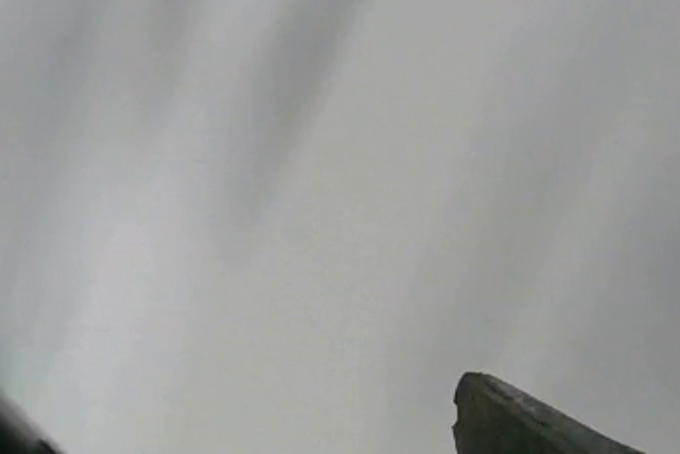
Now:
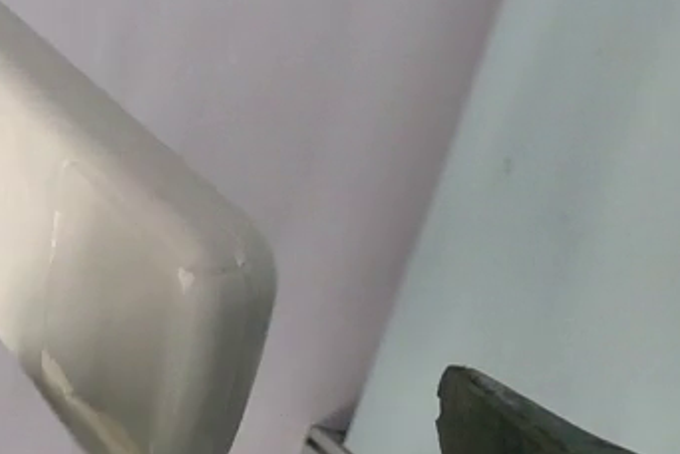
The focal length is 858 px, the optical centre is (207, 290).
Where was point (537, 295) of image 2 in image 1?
[41, 114]
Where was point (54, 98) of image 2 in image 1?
moved
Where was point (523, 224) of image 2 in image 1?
[37, 41]
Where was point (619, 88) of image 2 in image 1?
out of view
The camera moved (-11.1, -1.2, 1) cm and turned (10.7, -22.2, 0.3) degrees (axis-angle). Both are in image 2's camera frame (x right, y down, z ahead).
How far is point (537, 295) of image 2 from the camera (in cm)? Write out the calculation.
Match in image 1: (41, 114)
Lens distortion: small
Corrected for the turn = (41, 114) rotated by (-10.7, 22.2, -0.3) degrees = (378, 278)
Parallax in x = 378 - 537 = -159 px
Pixels from centre = 378 - 207 = 171 px
Depth = (focal length · move right - pixels from centre · move ahead) / parallax = (858 · (-11.1) - 171 · 1) / (-159) = (-9523.8 - 171) / (-159) = -9694.8 / (-159) = 61.0 cm
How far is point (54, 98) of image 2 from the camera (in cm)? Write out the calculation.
Match in image 1: it moved, so can't triangulate
Depth by eye ≈ 13.3 cm
